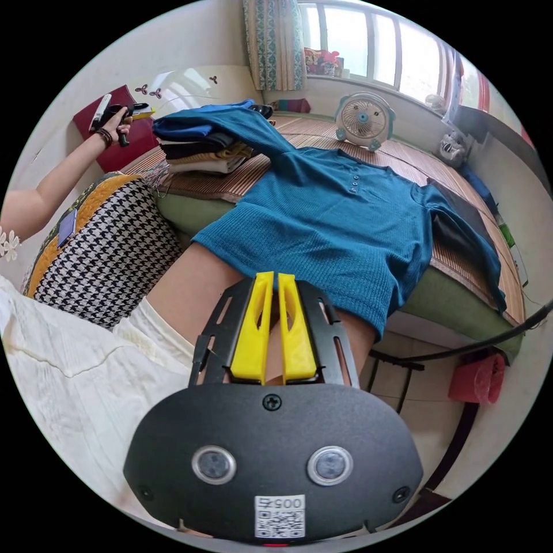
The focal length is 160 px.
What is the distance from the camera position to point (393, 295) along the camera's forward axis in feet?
0.730

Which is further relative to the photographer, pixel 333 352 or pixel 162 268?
pixel 162 268

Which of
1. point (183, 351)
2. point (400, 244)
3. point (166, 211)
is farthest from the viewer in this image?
point (166, 211)

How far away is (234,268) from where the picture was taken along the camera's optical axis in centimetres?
21.7

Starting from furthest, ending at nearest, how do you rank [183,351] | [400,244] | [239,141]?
[239,141] > [400,244] > [183,351]

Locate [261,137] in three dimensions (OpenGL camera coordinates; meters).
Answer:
(-0.046, 0.405, -0.356)

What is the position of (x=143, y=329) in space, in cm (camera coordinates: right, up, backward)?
(-20.2, -7.5, -18.5)

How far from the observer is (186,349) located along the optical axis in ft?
0.616

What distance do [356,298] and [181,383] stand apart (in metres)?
0.258

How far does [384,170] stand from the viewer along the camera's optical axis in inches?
16.86

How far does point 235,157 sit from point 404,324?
2.811 ft

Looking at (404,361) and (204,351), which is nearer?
(204,351)

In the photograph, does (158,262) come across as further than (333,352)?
Yes

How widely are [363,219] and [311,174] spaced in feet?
0.659

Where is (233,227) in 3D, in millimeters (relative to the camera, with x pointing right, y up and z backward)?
(-67, 80, -232)

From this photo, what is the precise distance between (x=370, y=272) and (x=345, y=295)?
0.052 m

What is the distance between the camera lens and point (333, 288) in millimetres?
192

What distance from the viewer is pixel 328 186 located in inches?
14.99

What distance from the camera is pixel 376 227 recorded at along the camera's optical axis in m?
0.308

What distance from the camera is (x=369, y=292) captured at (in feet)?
0.622

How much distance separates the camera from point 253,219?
0.238 meters

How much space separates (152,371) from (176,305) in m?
0.106

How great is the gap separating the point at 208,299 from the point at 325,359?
18.7 cm
